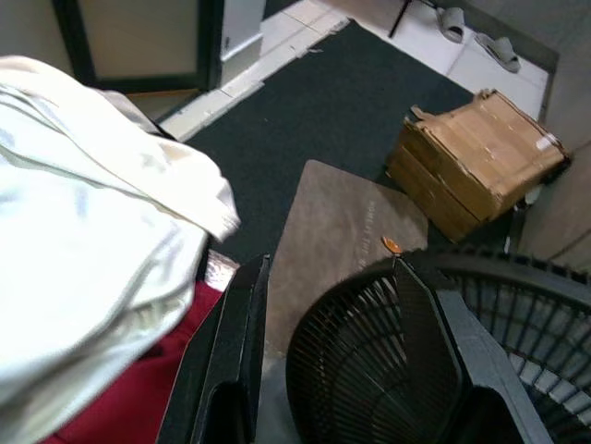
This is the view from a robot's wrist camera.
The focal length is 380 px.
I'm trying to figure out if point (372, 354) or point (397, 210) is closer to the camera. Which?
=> Point (372, 354)
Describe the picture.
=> A gripper is above a black plastic basket, with white and red cloth to the left and a mat, a cardboard box and a pair of slippers on the floor beyond.
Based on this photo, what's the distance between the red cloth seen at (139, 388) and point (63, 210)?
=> 96 millimetres
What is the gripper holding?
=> Nothing that can be seen
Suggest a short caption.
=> Black basket and laundry by a cardboard box
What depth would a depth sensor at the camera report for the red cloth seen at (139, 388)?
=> 179 millimetres
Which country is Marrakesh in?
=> Marrakesh is in Morocco.
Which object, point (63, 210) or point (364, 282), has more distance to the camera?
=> Point (364, 282)
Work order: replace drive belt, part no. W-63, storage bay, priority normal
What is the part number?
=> The part number is W-63.
